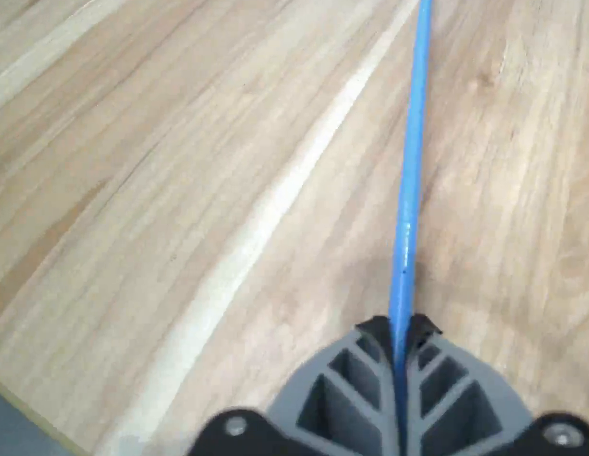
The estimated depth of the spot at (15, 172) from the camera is 0.20 m.
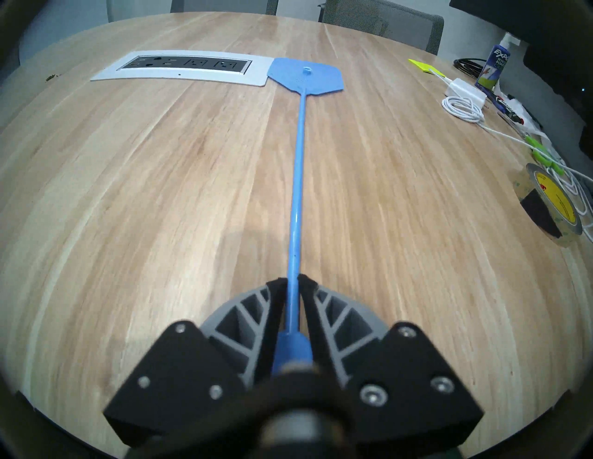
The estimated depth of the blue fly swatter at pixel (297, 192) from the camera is 0.16 m.
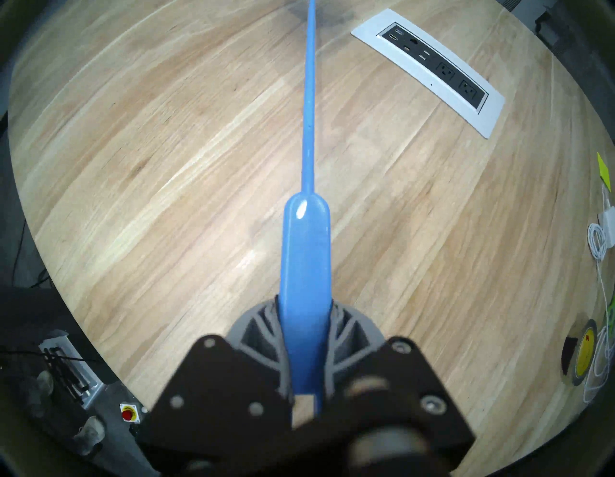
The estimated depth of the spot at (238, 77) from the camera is 0.26 m.
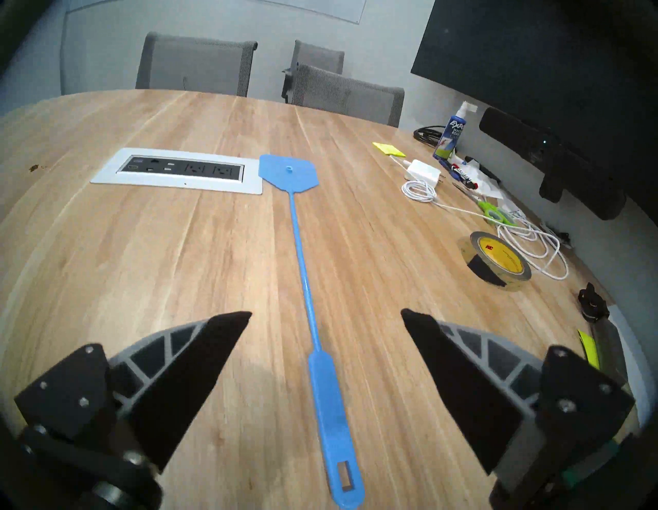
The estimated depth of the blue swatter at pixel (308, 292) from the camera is 0.25 m.
